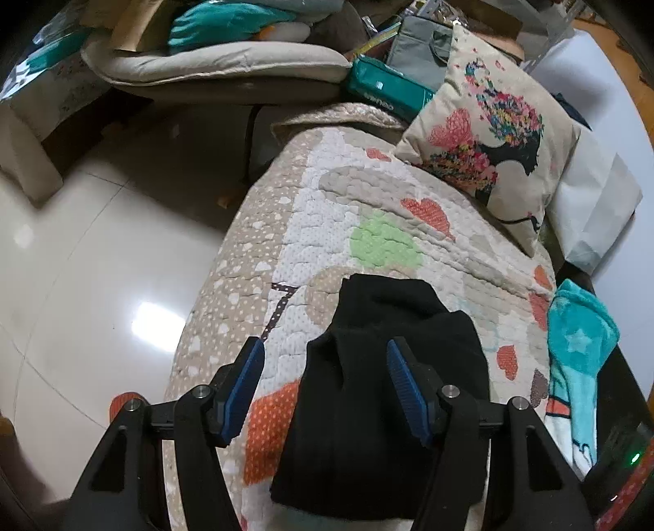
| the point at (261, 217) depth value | 27.0 cm |
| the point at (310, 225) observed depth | 25.8 cm |
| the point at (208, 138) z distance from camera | 73.2 cm |
